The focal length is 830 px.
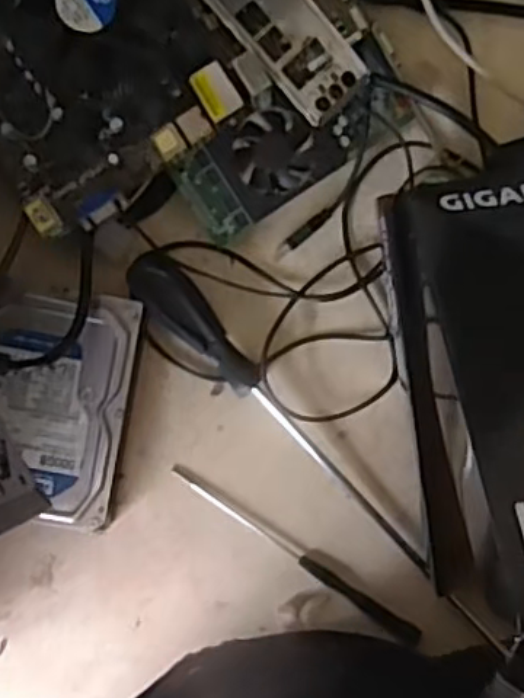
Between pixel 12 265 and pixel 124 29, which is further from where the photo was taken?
pixel 12 265

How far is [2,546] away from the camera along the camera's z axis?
0.528 m

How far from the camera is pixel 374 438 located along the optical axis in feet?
1.705

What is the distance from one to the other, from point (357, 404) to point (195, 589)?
15.9 cm

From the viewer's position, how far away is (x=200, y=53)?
470 millimetres

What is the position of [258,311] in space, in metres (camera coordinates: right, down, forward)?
(-0.002, -0.022, 0.521)

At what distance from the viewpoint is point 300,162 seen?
1.642 ft

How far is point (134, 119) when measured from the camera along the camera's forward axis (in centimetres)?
48.4

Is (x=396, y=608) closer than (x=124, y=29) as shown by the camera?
No

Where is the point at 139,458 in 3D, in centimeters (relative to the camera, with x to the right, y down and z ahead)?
(-7.8, 7.1, 53.1)

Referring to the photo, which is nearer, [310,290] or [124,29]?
[124,29]

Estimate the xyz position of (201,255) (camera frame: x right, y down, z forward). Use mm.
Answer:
(-37, -57, 529)

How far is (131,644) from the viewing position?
20.81 inches

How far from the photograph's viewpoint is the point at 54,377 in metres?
0.509

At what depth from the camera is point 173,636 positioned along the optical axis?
0.527m

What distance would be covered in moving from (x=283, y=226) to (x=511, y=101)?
0.525 ft

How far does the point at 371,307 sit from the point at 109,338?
6.37 inches

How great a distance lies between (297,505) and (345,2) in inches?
11.67

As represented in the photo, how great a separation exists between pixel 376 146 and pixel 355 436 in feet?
0.583

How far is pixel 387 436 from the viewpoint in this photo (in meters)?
0.519

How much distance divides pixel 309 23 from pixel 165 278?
0.533 ft
